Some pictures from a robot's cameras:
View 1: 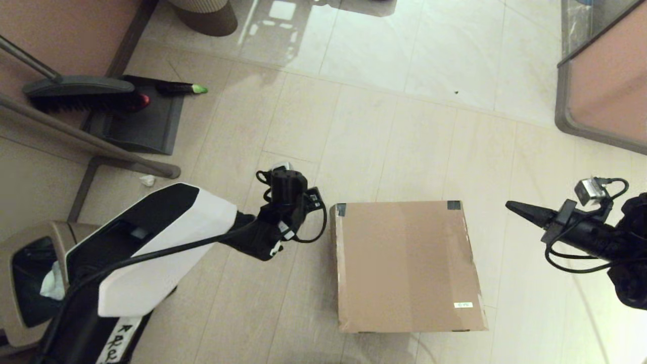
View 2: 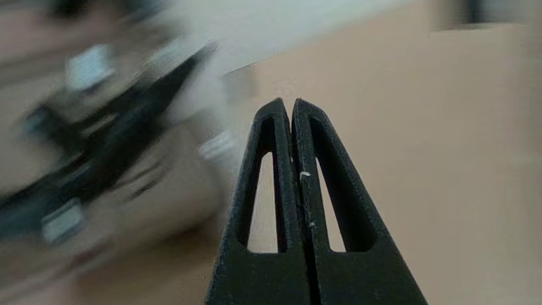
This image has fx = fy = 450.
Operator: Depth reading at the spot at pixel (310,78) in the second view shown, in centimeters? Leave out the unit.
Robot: 39.1
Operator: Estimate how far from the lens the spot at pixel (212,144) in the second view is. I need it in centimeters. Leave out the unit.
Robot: 99.4
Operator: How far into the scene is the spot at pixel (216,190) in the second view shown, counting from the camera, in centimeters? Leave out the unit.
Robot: 107.0
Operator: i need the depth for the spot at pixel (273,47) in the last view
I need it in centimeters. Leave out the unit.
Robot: 64.3
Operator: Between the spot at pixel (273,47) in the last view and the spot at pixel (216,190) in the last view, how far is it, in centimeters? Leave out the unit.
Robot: 50.7
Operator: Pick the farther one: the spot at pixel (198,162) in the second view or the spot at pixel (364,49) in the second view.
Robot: spot at pixel (198,162) in the second view
